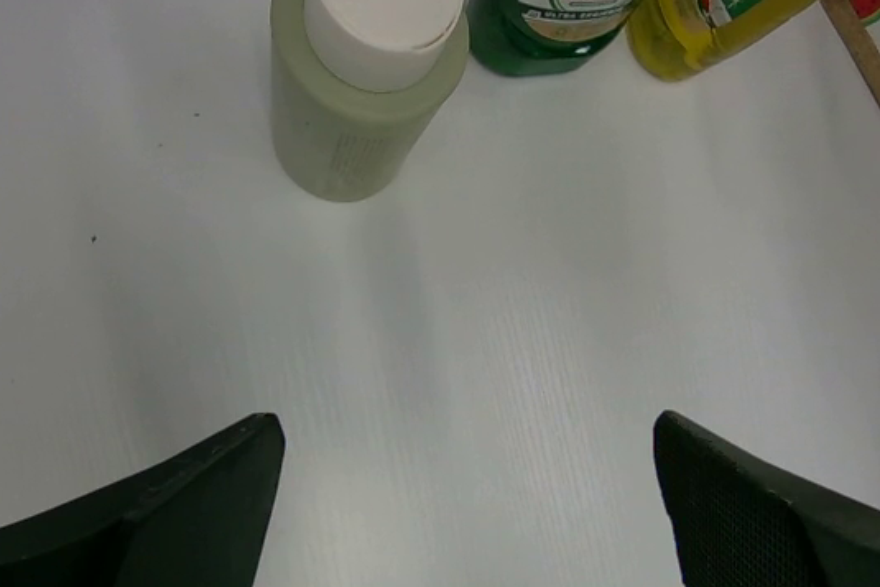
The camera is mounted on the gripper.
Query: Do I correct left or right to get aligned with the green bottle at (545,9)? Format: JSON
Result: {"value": "right"}
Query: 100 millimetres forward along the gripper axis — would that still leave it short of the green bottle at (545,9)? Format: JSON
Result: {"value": true}
